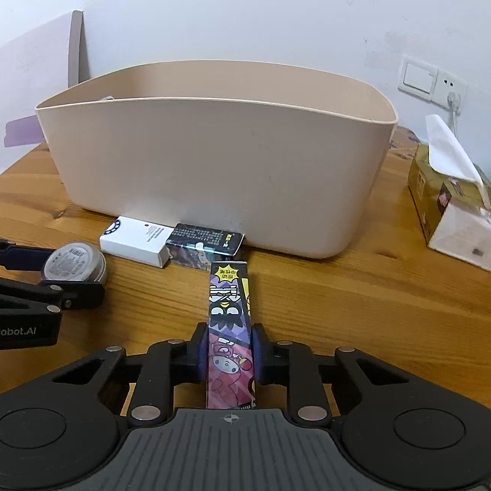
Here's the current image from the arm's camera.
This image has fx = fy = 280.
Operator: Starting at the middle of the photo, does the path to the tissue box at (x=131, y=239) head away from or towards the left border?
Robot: towards
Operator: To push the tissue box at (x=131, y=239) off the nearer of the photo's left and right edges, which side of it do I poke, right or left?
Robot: right
